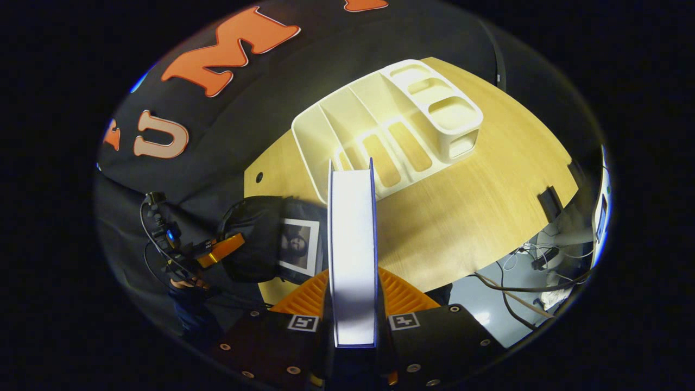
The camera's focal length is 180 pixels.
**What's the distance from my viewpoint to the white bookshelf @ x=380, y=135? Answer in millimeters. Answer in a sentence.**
In this image, the depth of the white bookshelf @ x=380, y=135 is roughly 415 millimetres.

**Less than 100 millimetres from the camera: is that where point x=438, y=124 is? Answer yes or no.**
no

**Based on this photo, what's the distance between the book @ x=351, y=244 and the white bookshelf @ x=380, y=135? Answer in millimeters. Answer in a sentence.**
As the crow flies, the book @ x=351, y=244 to the white bookshelf @ x=380, y=135 is 381 millimetres.

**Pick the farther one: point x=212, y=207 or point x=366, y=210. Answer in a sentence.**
In terms of distance to the camera, between point x=212, y=207 and point x=366, y=210 the larger belongs to point x=212, y=207.

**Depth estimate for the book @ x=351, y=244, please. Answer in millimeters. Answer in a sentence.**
In this image, the depth of the book @ x=351, y=244 is roughly 118 millimetres.

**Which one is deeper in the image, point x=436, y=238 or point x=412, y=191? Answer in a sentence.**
From the camera's viewpoint, the farther of point x=412, y=191 and point x=436, y=238 is point x=412, y=191.

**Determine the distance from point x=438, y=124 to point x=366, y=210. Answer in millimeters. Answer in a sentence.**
Point x=366, y=210 lies at a distance from point x=438, y=124 of about 212 millimetres.

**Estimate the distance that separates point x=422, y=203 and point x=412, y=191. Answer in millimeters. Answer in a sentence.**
The segment joining point x=422, y=203 and point x=412, y=191 has a length of 35 millimetres.

